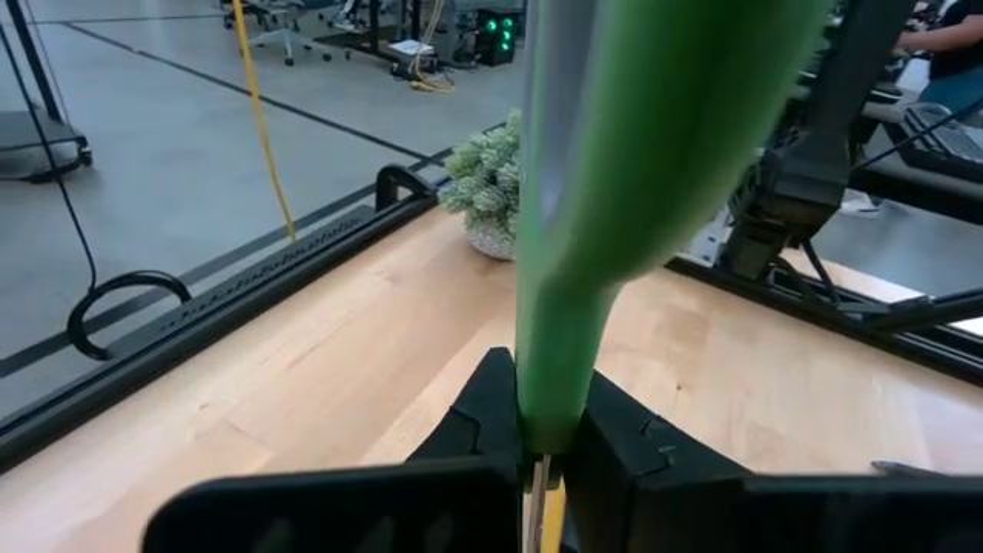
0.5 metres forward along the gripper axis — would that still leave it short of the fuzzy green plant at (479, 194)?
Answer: Nope
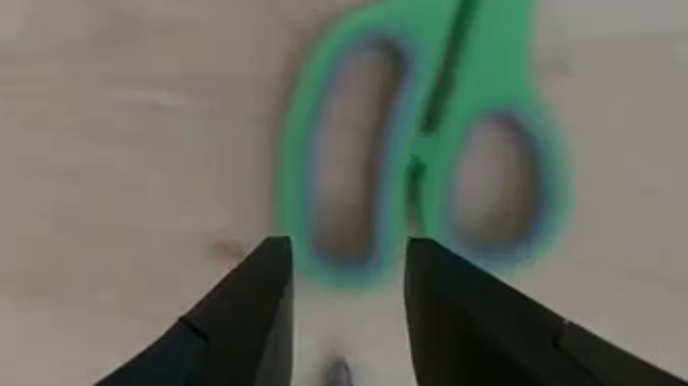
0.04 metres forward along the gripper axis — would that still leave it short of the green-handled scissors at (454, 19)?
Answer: Yep
